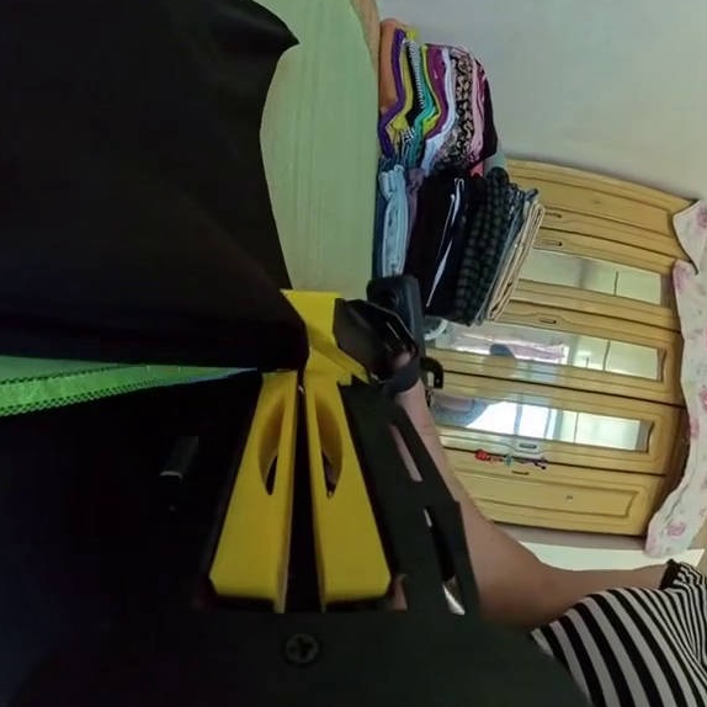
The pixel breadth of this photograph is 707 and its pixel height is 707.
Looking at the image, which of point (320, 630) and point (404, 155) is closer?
point (320, 630)

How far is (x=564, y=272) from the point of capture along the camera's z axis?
6.528 ft

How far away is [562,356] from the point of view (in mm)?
2036

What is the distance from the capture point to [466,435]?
2138mm

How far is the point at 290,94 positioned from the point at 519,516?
2.588 meters

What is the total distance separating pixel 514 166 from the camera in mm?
1940

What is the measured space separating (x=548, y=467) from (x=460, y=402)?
0.780 meters

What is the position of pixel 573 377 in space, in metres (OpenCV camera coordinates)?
(1.434, 0.122, 2.026)

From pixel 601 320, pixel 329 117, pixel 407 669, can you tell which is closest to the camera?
pixel 407 669

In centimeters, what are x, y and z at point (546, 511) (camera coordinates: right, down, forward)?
(139.6, 105.8, 209.6)

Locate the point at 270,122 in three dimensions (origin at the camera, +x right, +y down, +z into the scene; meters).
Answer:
(-0.094, -0.297, 0.381)

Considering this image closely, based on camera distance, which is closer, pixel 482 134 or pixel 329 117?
pixel 329 117

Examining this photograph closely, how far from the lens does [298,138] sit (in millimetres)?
467

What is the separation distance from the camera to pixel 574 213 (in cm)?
187.6

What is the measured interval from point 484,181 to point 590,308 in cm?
145.3

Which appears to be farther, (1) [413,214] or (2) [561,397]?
(2) [561,397]

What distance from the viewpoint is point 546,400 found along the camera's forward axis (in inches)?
81.19

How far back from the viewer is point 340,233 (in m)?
0.712

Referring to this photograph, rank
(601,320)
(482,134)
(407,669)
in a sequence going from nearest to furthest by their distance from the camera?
(407,669) < (482,134) < (601,320)

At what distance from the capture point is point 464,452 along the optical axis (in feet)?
7.028

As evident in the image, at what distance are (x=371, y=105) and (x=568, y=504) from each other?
2568 millimetres

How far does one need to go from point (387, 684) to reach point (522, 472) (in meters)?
2.463

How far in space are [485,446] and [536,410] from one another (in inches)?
15.88
